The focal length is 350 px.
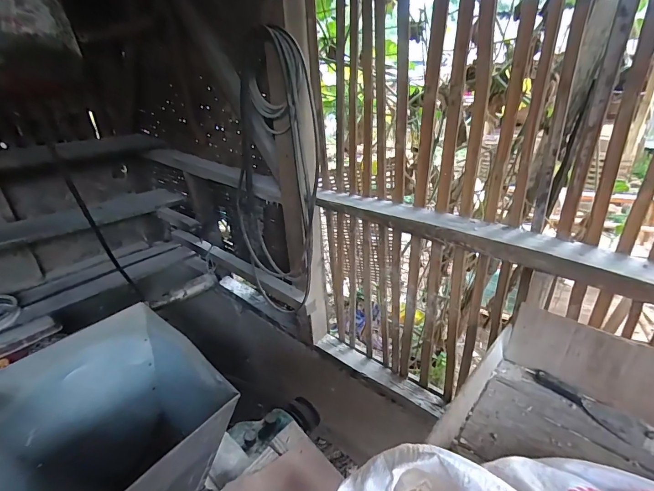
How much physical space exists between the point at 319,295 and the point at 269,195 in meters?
0.400

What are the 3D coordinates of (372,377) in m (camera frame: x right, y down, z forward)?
(0.162, 0.471, 1.261)

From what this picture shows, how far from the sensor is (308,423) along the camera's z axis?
795mm

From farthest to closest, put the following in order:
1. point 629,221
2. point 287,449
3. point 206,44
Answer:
point 206,44 > point 629,221 > point 287,449

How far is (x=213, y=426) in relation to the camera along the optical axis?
0.396m

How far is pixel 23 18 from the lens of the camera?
47.3 cm

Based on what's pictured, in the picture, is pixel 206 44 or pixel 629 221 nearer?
pixel 629 221

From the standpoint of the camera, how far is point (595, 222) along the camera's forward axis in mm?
691

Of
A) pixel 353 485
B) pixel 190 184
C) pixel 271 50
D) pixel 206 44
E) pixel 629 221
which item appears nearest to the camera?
pixel 353 485

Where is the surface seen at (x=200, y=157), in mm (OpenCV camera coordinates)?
(-514, -360, 1441)

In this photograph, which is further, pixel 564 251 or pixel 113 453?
pixel 564 251

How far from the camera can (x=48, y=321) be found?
1.537 metres

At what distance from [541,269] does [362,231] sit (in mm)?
491

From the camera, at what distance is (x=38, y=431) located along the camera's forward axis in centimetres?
46.7

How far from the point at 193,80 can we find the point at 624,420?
1.495 metres

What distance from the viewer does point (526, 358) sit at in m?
0.797

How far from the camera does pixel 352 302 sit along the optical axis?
128.4cm

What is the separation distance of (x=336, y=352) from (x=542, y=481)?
90.8cm

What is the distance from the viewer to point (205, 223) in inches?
63.21

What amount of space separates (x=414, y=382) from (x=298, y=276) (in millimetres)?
538

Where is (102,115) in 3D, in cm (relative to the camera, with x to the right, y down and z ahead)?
(-111.8, -64.7, 176.4)

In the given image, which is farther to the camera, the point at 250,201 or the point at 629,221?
the point at 250,201

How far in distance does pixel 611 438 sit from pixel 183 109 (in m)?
1.577
